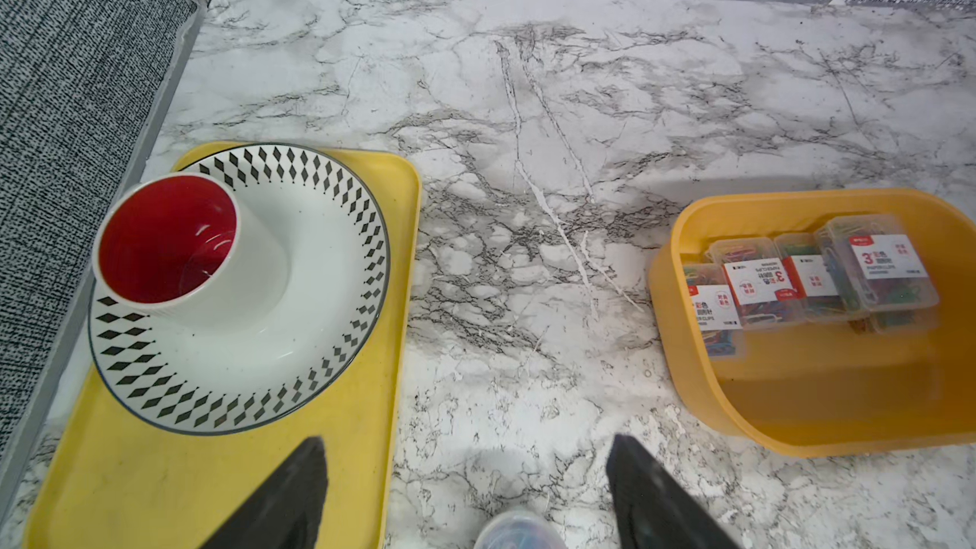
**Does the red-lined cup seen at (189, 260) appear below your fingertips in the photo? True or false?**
False.

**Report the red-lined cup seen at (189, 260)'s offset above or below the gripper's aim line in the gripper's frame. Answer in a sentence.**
The TCP, moving up or down in the end effector's frame to center on the red-lined cup seen at (189, 260), needs to go 50 millimetres down.

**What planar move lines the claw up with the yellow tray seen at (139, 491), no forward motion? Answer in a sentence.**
For the TCP to aim directly at the yellow tray seen at (139, 491), the required in-plane correction is 211 millimetres left and 163 millimetres down.

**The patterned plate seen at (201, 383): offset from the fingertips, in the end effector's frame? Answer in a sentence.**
The fingertips will meet the patterned plate seen at (201, 383) after a gripper-frame move of 179 millimetres left, 114 millimetres down and 129 millimetres forward.

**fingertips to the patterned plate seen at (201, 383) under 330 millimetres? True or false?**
true

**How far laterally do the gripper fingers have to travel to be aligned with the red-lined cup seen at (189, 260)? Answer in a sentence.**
The side-to-side move that centers the gripper on the red-lined cup seen at (189, 260) is 196 millimetres left.

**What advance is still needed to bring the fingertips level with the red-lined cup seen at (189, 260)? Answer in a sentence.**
The approach depth from the fingertips to the red-lined cup seen at (189, 260) is about 177 millimetres.

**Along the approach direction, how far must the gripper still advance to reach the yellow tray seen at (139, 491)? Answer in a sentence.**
Looking down the gripper's axis, the fingertips are behind the yellow tray seen at (139, 491) by 91 millimetres.

